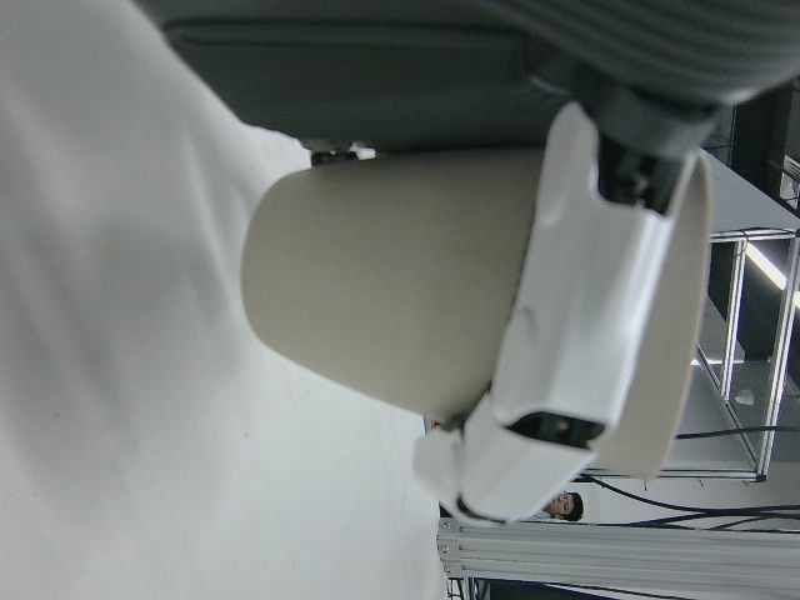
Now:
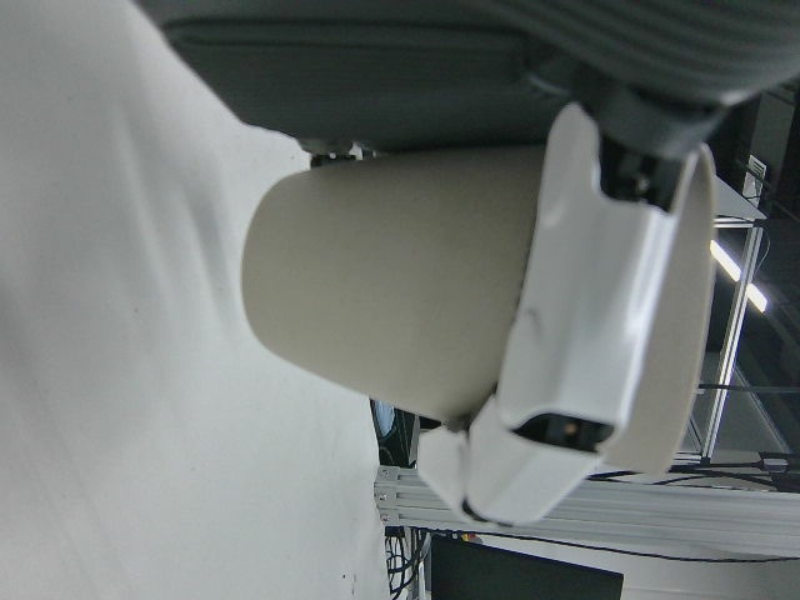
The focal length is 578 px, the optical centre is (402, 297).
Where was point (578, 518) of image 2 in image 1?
[640, 566]
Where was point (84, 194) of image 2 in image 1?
[202, 350]
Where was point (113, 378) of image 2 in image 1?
[229, 506]
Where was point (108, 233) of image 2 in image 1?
[220, 377]
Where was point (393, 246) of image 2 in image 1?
moved
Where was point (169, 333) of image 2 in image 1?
[267, 450]
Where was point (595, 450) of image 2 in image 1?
on the gripper
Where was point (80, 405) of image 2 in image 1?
[207, 538]
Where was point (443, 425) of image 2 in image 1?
on the gripper
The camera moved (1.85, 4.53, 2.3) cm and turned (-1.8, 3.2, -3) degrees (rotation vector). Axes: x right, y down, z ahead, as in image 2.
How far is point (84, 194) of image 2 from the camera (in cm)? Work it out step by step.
In image 1: (202, 350)
Lens distortion: small
Without the rotation = (202, 350) rotated by (1.8, -3.2, 3) degrees = (163, 321)
Parallax in y = 321 - 194 = 127 px
Pixels from centre = 321 - 297 = 24 px
Depth = (focal length × move down - pixels from centre × move ahead) / parallax = (578 × 4.53 - 24 × 2.3) / 127 = (2618.34 - 55.2) / 127 = 2563.14 / 127 = 20.2 cm
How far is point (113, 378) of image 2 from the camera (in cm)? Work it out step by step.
In image 1: (229, 506)
Lens distortion: small
Without the rotation = (229, 506) rotated by (1.8, -3.2, 3) degrees = (185, 479)
Parallax in y = 479 - 378 = 101 px
Pixels from centre = 479 - 297 = 182 px
Depth = (focal length × move down - pixels from centre × move ahead) / parallax = (578 × 4.53 - 182 × 2.3) / 101 = (2618.34 - 418.6) / 101 = 2199.74 / 101 = 21.8 cm
